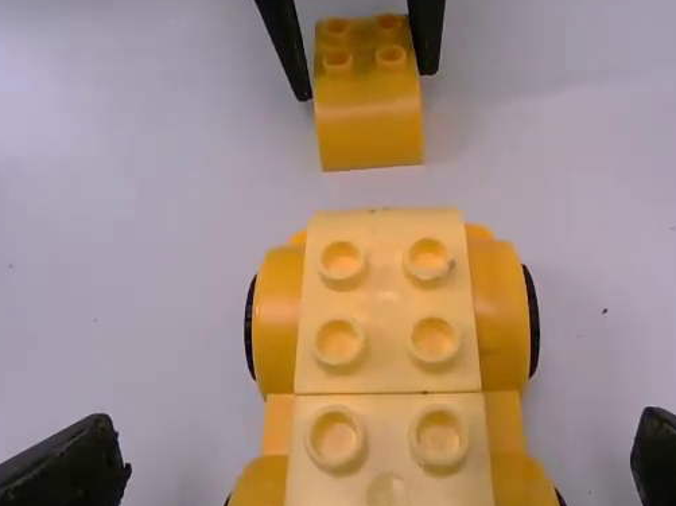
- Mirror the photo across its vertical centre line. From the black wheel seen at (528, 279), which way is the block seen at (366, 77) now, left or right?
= right
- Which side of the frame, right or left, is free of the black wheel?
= left
